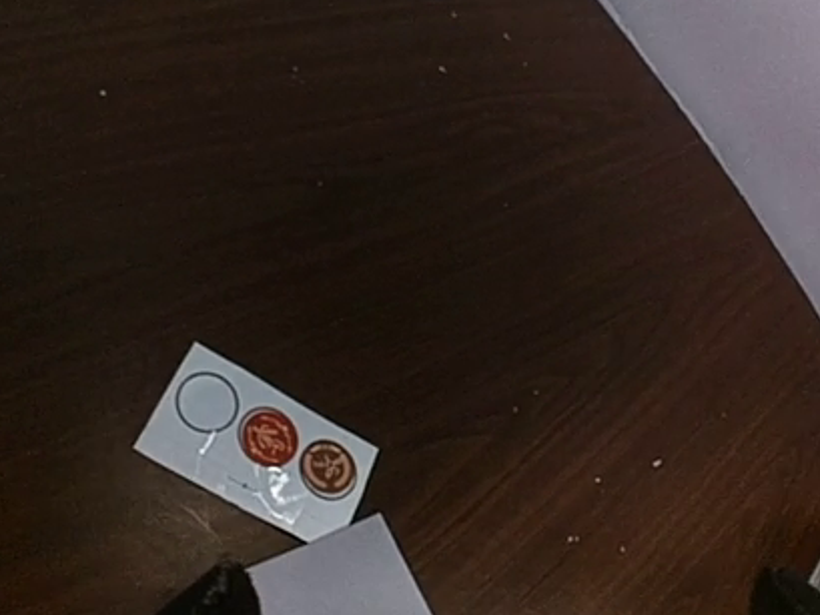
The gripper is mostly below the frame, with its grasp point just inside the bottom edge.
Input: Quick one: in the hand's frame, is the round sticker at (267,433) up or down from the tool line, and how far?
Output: down 0.129 metres
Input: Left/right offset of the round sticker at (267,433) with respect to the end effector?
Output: left 0.121 metres
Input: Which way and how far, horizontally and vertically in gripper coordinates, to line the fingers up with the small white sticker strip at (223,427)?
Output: left 0.140 metres, down 0.120 metres
